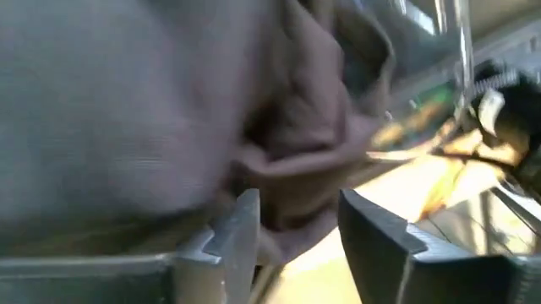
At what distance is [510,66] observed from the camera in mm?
200

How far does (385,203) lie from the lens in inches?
12.15

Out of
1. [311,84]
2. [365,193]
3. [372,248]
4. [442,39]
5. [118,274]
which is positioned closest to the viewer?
[118,274]

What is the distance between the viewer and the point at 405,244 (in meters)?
0.062

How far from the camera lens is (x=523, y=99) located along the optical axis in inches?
7.25

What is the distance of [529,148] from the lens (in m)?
0.184

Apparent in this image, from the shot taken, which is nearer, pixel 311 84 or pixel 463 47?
pixel 311 84

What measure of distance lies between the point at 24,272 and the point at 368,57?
0.737ft

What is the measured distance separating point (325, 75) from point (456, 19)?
14.1cm

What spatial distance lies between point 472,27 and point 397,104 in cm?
8.5

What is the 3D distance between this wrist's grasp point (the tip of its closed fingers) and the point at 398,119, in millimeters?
177

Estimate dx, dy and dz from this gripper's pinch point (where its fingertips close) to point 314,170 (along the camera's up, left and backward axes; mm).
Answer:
(8, -14, -57)

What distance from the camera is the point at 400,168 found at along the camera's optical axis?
0.911ft

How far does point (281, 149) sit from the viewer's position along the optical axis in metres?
0.163

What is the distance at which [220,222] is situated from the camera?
0.243 feet

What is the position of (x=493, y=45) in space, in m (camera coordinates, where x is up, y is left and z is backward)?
(0.090, -0.183, -0.227)

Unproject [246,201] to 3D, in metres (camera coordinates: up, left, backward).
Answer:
(-0.016, 0.009, -0.091)

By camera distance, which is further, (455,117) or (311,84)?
(455,117)

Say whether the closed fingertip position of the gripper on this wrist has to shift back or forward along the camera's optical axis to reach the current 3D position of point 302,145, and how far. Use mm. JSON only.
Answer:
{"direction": "forward", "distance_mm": 54}

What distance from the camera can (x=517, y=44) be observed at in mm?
226

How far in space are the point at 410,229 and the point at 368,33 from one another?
6.88 inches

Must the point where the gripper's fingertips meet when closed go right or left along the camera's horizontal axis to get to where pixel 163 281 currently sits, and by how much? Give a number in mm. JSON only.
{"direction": "left", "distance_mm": 25}

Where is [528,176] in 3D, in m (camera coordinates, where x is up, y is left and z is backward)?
(-0.015, -0.167, -0.178)

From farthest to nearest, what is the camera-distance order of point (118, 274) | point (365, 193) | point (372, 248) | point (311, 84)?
point (365, 193), point (311, 84), point (372, 248), point (118, 274)

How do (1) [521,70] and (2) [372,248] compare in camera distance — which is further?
(1) [521,70]

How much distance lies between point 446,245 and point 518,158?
0.626 ft

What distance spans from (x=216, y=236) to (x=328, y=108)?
117 mm
